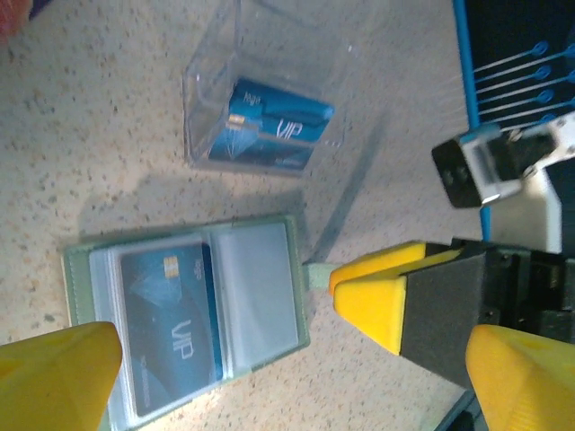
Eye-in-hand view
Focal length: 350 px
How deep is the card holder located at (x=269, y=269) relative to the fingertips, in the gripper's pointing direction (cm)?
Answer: 14.0 cm more.
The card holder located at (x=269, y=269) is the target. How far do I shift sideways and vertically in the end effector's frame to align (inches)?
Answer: It's 0.7 in left and 3.1 in down in the gripper's frame.
